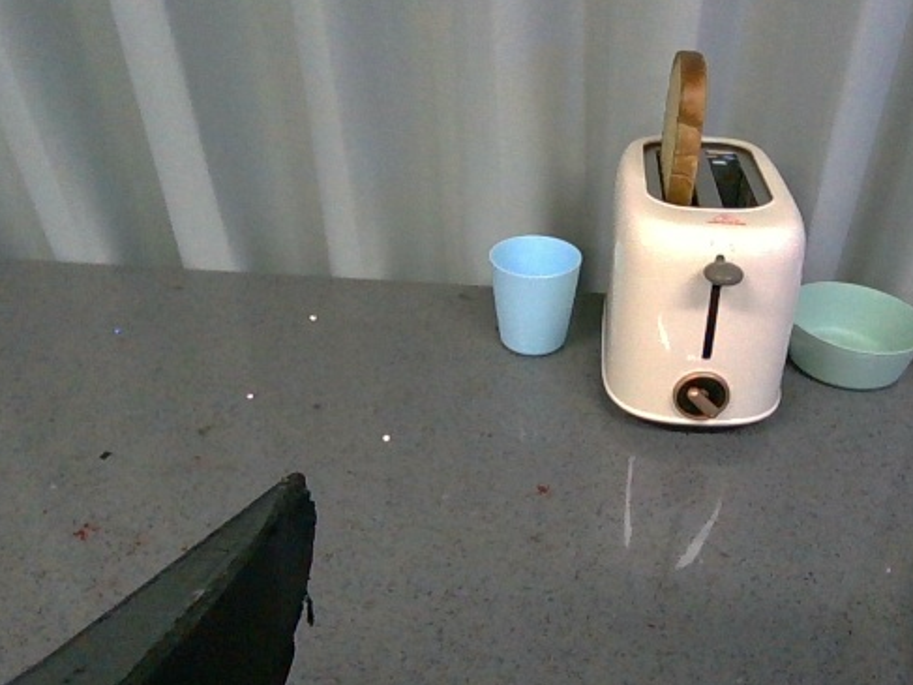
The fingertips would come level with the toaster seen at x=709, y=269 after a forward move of 34.5 centimetres.
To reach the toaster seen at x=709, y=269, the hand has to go right.
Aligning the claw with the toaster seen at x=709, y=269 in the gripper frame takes 8.8 centimetres right and 12.1 centimetres down.
